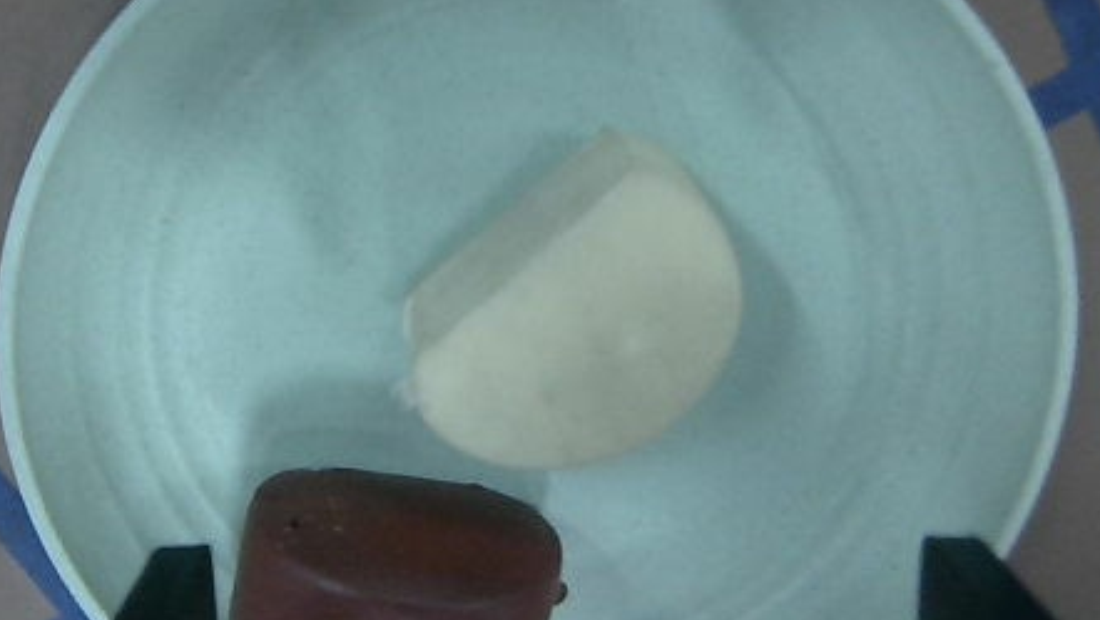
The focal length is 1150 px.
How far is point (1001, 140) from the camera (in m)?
0.211
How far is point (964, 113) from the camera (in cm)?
21.3
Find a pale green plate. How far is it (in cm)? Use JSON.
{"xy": [344, 78], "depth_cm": 21.8}
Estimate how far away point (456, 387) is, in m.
0.205
